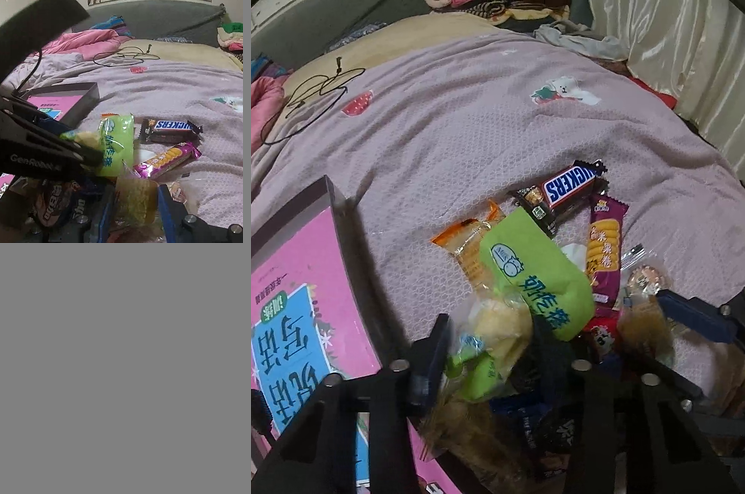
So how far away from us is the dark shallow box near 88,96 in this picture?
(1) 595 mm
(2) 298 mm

2

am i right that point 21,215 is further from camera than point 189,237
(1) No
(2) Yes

2

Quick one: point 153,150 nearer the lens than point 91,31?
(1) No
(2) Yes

2

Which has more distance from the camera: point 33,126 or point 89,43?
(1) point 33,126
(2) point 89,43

2

